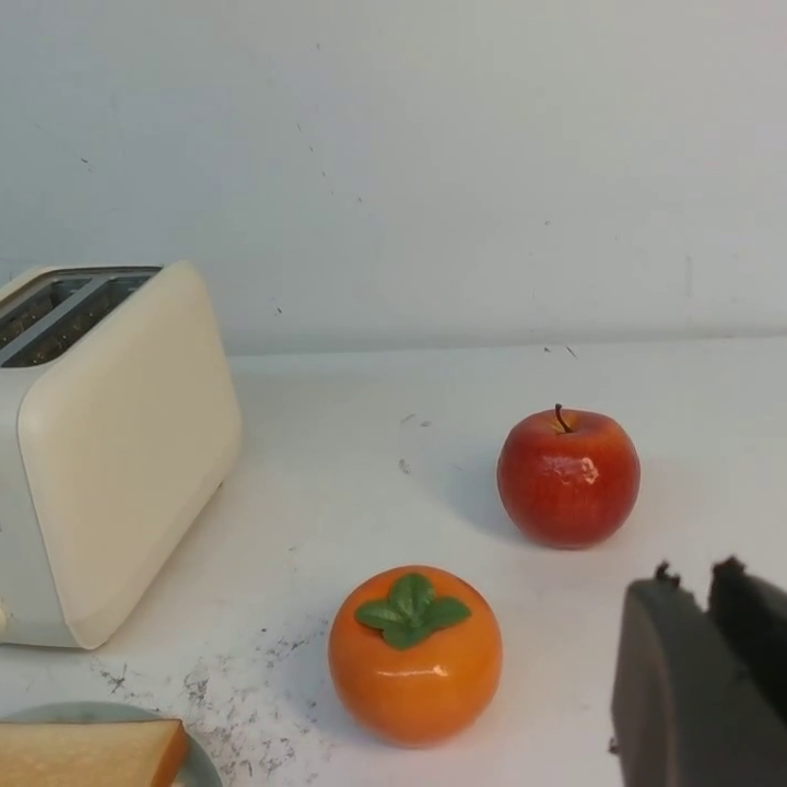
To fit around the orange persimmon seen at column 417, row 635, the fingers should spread 82 millimetres.
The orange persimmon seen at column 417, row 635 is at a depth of 455 millimetres.
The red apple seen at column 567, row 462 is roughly 80 millimetres across.
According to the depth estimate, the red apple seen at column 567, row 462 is 556 millimetres from the camera.
